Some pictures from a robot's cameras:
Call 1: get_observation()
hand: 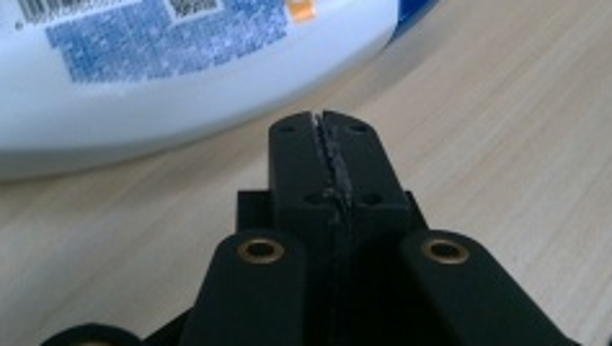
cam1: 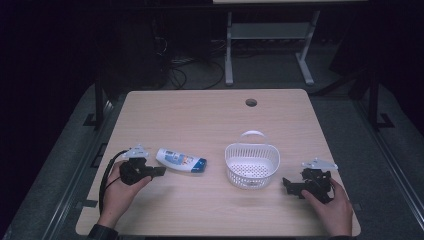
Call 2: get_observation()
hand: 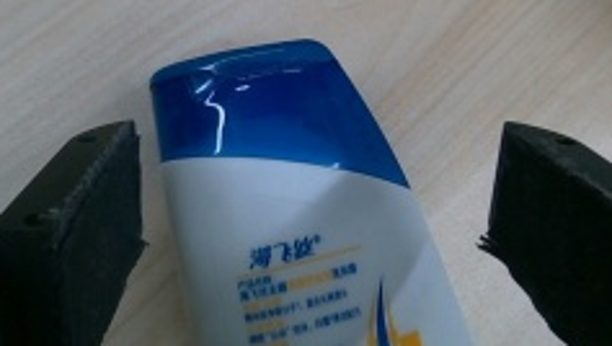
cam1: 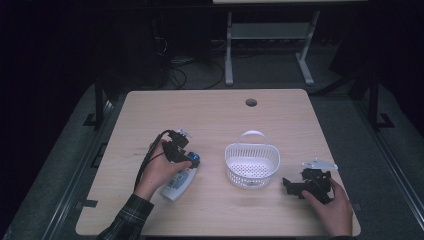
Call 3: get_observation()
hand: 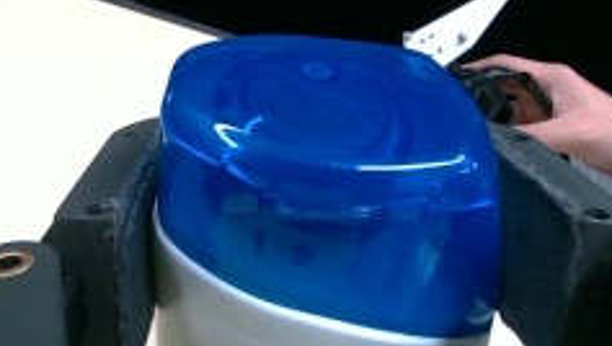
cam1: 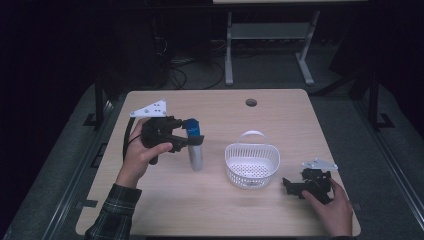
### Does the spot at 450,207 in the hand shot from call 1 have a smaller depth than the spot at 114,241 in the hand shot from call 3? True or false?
False

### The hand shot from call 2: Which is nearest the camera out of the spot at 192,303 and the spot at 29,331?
The spot at 29,331

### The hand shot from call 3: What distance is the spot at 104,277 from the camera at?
About 7 centimetres

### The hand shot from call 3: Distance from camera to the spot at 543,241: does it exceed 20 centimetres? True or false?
False

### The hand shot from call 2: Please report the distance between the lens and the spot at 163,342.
About 14 centimetres

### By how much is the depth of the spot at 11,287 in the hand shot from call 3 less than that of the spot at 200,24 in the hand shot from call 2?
9 centimetres

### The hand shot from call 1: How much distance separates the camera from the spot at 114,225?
About 16 centimetres

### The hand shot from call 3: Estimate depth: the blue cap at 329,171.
About 7 centimetres

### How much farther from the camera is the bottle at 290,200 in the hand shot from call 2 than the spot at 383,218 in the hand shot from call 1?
3 centimetres

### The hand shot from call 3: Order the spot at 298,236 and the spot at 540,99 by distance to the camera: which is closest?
The spot at 298,236

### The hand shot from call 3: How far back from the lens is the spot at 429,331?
About 8 centimetres

